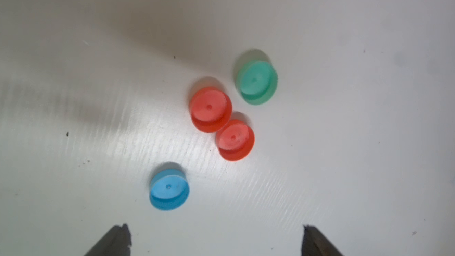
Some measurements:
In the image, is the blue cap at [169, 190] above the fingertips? yes
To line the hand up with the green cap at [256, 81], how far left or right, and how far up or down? right by 1.1 in, then up by 1.4 in
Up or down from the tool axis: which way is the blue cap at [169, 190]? down
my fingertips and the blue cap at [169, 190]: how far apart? approximately 2.7 in
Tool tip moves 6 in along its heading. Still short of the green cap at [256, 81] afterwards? no
